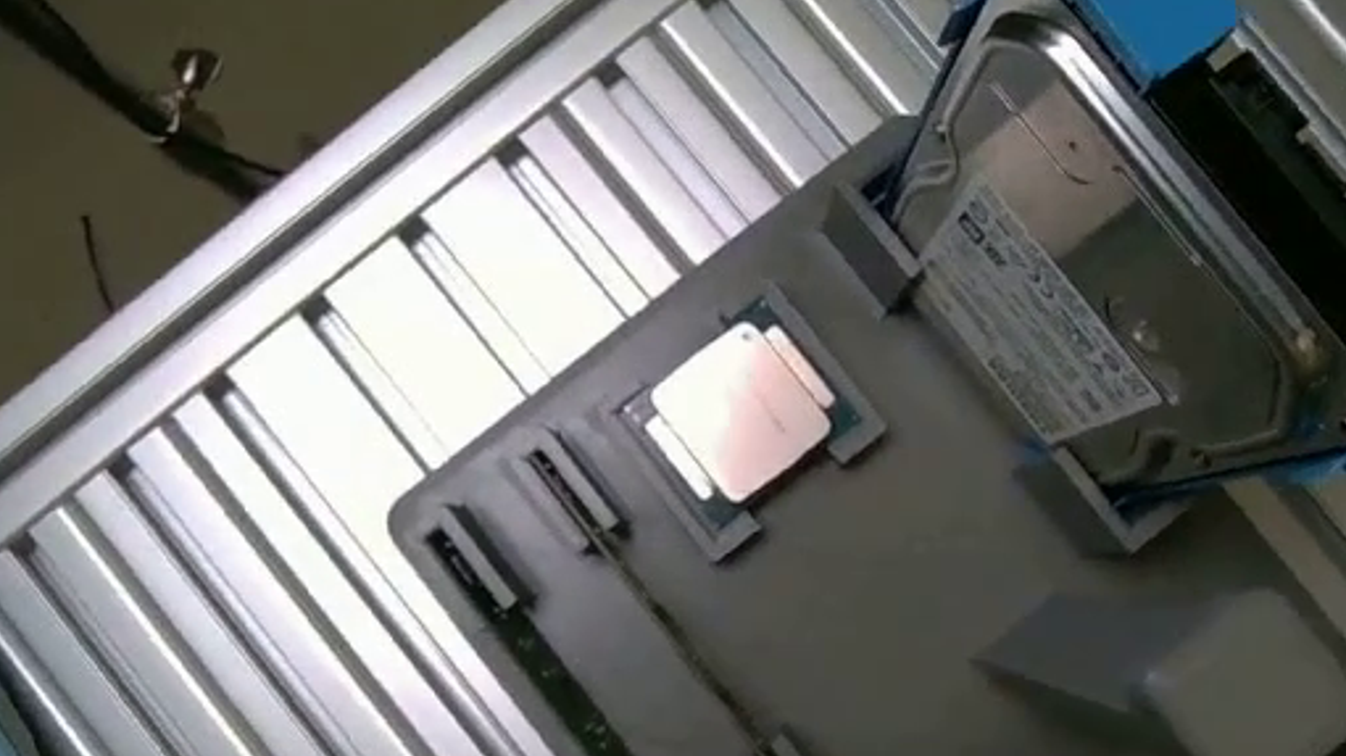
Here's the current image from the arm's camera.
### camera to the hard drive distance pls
Maybe 20.2cm.

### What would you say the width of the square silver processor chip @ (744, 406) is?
About 4.9cm.

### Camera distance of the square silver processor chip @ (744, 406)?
Estimated at 30.0cm.

